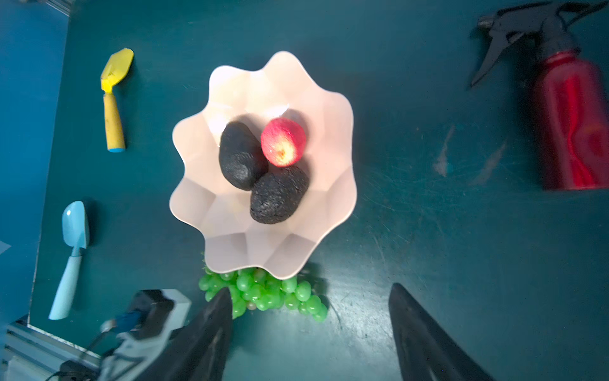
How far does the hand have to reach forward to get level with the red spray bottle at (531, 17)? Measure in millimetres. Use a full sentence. Only counting the approach direction, the red spray bottle at (531, 17) is forward of the fingertip plane by 199 millimetres.
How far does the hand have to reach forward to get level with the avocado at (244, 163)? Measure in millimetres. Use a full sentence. Only counting the approach direction, the avocado at (244, 163) is forward of the fingertip plane by 184 millimetres.
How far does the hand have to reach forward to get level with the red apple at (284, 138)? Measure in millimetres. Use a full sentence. Only counting the approach direction, the red apple at (284, 138) is forward of the fingertip plane by 181 millimetres.
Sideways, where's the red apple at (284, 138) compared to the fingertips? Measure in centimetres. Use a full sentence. The lateral move that lines the hand up with the red apple at (284, 138) is 2.0 centimetres left.
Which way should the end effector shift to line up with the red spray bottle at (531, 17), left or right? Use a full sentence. To bring the tool in line with the red spray bottle at (531, 17), nudge it right.
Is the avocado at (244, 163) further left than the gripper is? Yep.
